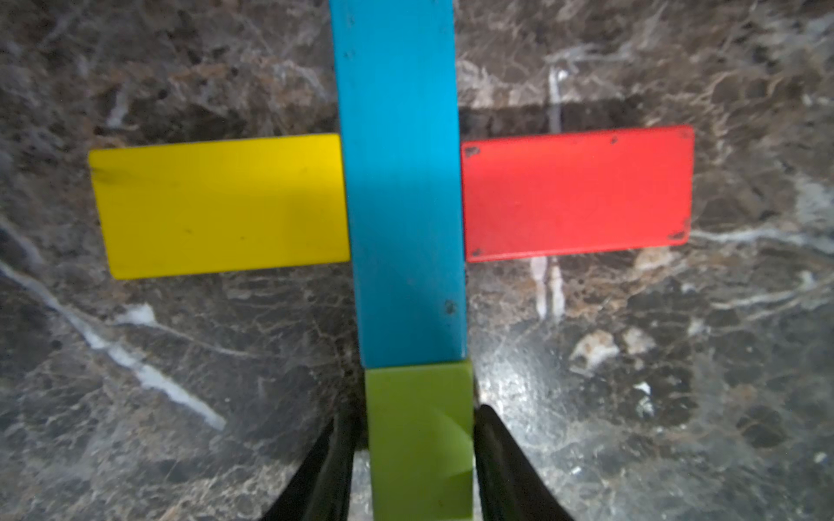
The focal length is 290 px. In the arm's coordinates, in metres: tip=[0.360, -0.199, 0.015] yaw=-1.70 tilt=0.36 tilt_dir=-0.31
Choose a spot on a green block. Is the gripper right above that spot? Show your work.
Green block: at (421, 409)
Going straight down, the gripper lands at: (410, 417)
Offset right in the image ≈ 0.003 m
Offset up in the image ≈ 0.011 m
Image right, in the arm's axes = (cos(yaw), sin(yaw)) = (cos(-1.70), sin(-1.70)) = (-0.129, -0.992)
Image up, in the arm's axes = (-sin(yaw), cos(yaw)) = (0.992, -0.129)
Move = offset right × image right + offset up × image up = 0.003 × (-0.129, -0.992) + 0.011 × (0.992, -0.129) = (0.011, -0.004) m
Goal = tip + move = (0.360, -0.199) + (0.011, -0.004) = (0.371, -0.203) m
Distance to move = √(0.011² + (-0.004)²) = 0.012 m
Lined up (within 0.02 m)? 0.012 < 0.02, so yes
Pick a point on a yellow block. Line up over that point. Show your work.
Yellow block: at (221, 205)
Going straight down, the gripper lands at: (410, 417)
Offset right in the image ≈ -0.047 m
Offset up in the image ≈ 0.065 m
Image right, in the arm's axes = (cos(yaw), sin(yaw)) = (cos(-1.70), sin(-1.70)) = (-0.129, -0.992)
Image up, in the arm's axes = (-sin(yaw), cos(yaw)) = (0.992, -0.129)
Move = offset right × image right + offset up × image up = -0.047 × (-0.129, -0.992) + 0.065 × (0.992, -0.129) = (0.071, 0.038) m
Goal = tip + move = (0.360, -0.199) + (0.071, 0.038) = (0.431, -0.161) m
Distance to move = √(0.071² + 0.038²) = 0.081 m
Lined up to begin with (within 0.02 m)? 0.081 ≥ 0.02, so no
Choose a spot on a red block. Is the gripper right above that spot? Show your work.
Red block: at (586, 192)
Going straight down, the gripper lands at: (410, 417)
Offset right in the image ≈ 0.045 m
Offset up in the image ≈ 0.067 m
Image right, in the arm's axes = (cos(yaw), sin(yaw)) = (cos(-1.70), sin(-1.70)) = (-0.129, -0.992)
Image up, in the arm's axes = (-sin(yaw), cos(yaw)) = (0.992, -0.129)
Move = offset right × image right + offset up × image up = 0.045 × (-0.129, -0.992) + 0.067 × (0.992, -0.129) = (0.061, -0.053) m
Goal = tip + move = (0.360, -0.199) + (0.061, -0.053) = (0.421, -0.252) m
Distance to move = √(0.061² + (-0.053)²) = 0.081 m
Lined up (within 0.02 m)? 0.081 ≥ 0.02, so no
